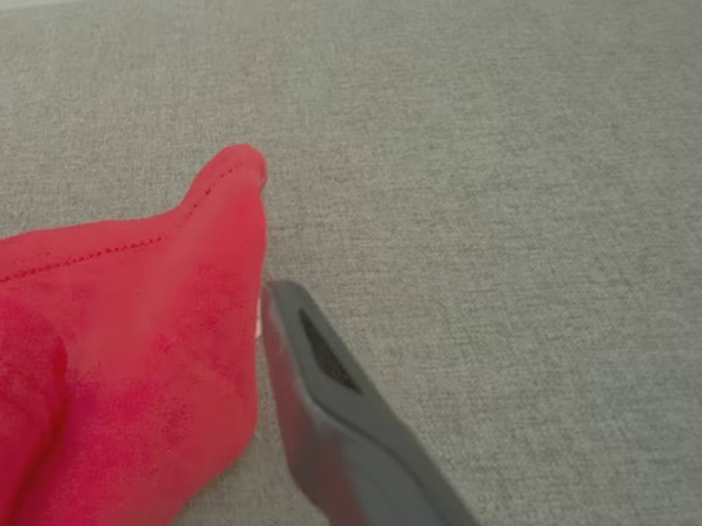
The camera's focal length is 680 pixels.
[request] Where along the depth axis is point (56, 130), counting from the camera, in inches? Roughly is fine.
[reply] 8 inches
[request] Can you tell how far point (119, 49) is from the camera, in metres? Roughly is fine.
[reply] 0.23 metres
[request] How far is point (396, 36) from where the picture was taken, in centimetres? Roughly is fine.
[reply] 25 centimetres
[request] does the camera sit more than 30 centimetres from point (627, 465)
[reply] Nope
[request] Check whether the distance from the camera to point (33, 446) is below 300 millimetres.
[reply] Yep
